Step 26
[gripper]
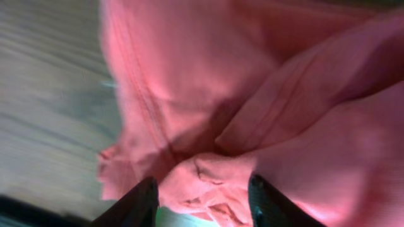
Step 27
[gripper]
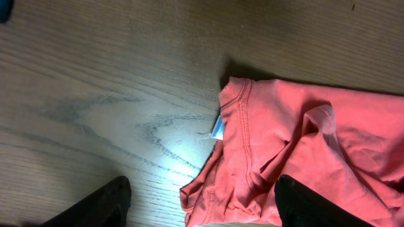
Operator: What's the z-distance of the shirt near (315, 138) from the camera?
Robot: 7.5 in.
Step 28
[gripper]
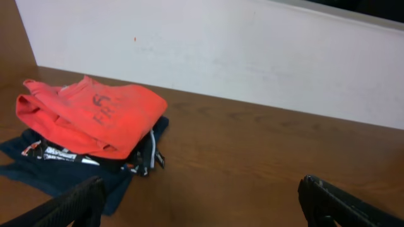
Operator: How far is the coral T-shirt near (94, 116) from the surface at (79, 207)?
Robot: 13.2 in.
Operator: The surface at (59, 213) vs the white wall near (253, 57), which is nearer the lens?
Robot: The surface at (59, 213).
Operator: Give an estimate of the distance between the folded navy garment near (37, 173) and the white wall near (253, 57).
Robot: 25.9 in.
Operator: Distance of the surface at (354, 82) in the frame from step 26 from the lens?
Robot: 3.9 in.
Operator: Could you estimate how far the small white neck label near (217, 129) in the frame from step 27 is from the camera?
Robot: 9.2 in.
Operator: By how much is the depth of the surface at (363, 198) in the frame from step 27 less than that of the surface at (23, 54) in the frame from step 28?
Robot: 18.9 in.
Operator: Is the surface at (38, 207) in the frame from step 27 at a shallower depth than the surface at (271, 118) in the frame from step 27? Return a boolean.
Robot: False
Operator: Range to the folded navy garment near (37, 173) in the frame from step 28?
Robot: 15.8 in.
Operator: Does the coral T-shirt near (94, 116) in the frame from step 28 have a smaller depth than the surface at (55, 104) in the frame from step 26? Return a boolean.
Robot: False
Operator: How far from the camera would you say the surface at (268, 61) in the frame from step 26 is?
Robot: 4.4 in.
